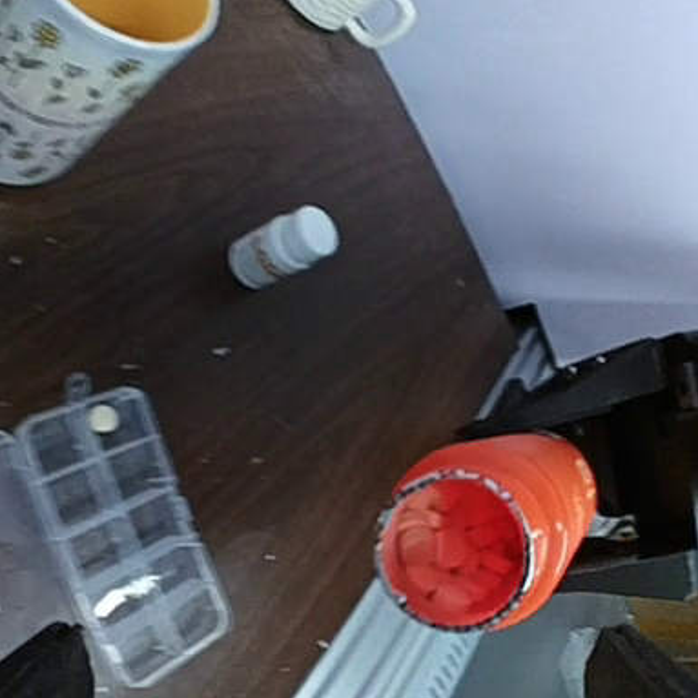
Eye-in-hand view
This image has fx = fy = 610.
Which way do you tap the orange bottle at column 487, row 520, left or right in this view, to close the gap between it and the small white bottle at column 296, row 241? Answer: Left.
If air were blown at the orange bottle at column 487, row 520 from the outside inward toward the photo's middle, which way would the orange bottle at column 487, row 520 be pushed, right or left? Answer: Left.
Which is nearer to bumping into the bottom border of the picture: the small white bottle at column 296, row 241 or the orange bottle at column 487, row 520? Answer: The orange bottle.
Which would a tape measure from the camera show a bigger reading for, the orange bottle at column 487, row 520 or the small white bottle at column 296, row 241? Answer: The small white bottle.
